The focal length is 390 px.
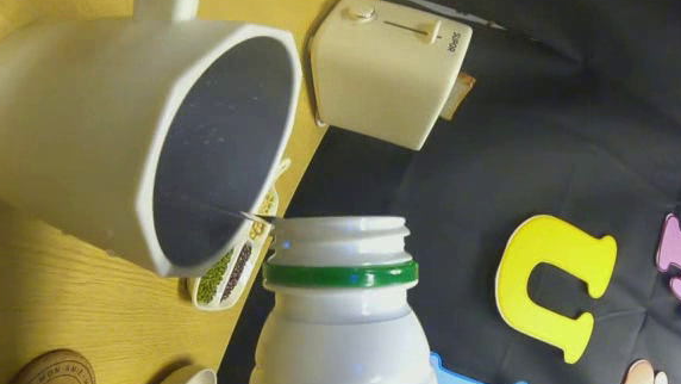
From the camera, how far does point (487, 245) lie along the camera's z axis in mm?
671

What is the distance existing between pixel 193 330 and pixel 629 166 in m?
0.92

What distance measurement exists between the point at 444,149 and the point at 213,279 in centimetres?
52.8

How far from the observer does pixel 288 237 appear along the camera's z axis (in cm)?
8.8

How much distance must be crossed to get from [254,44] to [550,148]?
0.78 metres

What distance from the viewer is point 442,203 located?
691 mm

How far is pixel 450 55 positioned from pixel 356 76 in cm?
10.2

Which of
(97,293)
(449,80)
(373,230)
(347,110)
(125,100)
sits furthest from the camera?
(347,110)

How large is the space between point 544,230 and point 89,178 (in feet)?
2.48

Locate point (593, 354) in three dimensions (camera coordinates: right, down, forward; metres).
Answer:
(0.525, 0.342, 0.610)

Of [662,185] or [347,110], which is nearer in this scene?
[347,110]

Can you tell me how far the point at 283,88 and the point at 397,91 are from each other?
1.030ft

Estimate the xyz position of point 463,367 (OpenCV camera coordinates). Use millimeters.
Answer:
(226, 352, 609)

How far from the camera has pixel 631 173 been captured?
714 millimetres

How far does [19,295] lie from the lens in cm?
12.5

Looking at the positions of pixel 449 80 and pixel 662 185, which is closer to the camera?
pixel 449 80

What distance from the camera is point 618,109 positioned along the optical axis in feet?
2.47

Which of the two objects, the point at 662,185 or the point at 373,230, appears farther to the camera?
the point at 662,185

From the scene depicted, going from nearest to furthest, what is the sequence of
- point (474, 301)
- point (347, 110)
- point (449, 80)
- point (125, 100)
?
point (125, 100), point (449, 80), point (347, 110), point (474, 301)

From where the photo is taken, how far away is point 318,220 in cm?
8.6

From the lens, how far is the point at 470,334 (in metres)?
0.63

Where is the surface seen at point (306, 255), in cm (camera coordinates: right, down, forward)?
(-0.7, 1.6, 8.4)

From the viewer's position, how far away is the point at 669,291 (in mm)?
646
